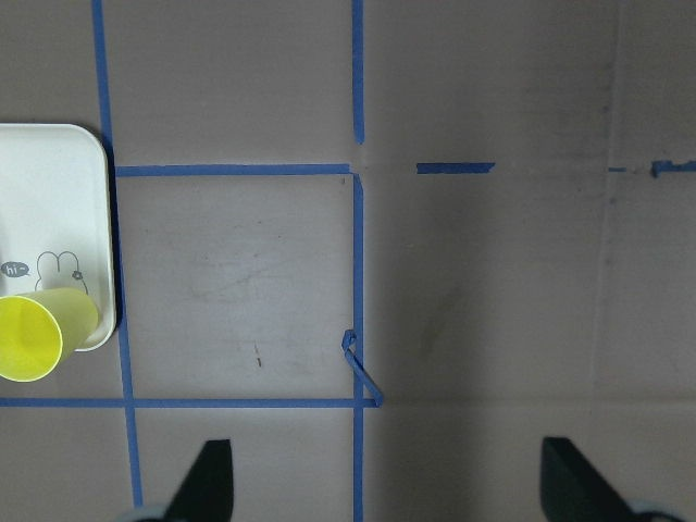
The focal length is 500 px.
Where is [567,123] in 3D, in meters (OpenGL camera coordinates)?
(0.201, 0.129, -0.471)

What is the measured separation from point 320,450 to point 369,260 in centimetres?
21.0

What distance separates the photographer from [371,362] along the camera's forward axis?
51.3cm

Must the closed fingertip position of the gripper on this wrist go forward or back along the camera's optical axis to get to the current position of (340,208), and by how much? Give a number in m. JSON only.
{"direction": "forward", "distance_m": 0.327}

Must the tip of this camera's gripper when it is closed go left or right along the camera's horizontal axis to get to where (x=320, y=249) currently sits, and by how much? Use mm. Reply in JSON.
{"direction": "left", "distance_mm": 44}

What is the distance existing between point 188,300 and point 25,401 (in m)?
0.210

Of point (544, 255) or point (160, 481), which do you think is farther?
point (160, 481)

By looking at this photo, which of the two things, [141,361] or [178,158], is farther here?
[141,361]

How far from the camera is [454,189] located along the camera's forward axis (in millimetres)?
483

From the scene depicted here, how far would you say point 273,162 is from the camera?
0.481m

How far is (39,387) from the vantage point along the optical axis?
52.3 centimetres

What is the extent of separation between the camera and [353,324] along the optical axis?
0.507 meters

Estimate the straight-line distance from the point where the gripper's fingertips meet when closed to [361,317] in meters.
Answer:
0.345

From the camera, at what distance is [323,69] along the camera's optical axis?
0.466 meters

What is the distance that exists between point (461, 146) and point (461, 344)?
0.642 feet

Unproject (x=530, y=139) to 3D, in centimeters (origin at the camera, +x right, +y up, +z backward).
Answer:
(16.7, 11.4, -47.4)

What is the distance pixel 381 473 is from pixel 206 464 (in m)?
0.448

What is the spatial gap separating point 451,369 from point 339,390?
117mm

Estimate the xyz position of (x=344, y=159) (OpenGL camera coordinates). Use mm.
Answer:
(-8, 97, -480)

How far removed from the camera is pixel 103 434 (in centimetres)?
53.0

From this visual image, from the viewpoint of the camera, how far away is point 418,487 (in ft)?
1.761

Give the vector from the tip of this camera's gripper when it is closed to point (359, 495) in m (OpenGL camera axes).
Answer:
(-0.005, -0.193, -0.379)

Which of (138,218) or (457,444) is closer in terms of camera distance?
(138,218)

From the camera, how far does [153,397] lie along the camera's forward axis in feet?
1.717

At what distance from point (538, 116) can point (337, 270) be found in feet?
0.785
